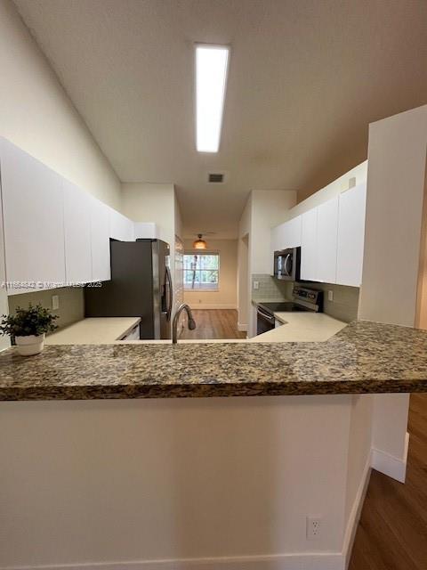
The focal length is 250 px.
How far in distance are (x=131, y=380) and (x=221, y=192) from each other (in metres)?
4.13

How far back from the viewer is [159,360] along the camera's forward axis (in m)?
0.98

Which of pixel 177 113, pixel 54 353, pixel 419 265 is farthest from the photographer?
pixel 177 113

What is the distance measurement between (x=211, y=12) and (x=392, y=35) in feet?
3.82

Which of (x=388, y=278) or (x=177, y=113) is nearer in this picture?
(x=388, y=278)

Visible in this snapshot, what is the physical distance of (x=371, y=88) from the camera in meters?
2.04

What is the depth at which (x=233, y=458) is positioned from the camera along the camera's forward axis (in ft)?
3.30

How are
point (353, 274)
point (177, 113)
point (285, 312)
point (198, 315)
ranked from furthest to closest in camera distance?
point (198, 315)
point (285, 312)
point (177, 113)
point (353, 274)

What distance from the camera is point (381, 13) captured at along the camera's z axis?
147cm

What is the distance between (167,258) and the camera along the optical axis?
3506 millimetres

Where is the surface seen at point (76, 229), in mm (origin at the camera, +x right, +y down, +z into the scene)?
(-1006, -410, 1839)

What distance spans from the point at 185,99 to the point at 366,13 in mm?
1377

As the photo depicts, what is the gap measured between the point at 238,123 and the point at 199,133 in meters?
0.45

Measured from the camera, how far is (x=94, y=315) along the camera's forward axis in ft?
8.82

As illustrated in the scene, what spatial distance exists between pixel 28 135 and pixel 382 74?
8.44 ft

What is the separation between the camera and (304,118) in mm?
2443

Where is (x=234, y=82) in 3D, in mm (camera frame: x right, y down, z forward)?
(170, -1644, 2027)

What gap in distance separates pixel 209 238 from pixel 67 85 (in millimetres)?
6797

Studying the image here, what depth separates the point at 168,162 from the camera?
3.37 meters

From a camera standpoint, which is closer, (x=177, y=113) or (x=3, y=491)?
(x=3, y=491)

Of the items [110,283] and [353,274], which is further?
[110,283]

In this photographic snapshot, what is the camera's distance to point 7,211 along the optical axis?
1.17 metres

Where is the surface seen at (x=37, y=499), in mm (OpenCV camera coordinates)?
(-692, 843, 983)
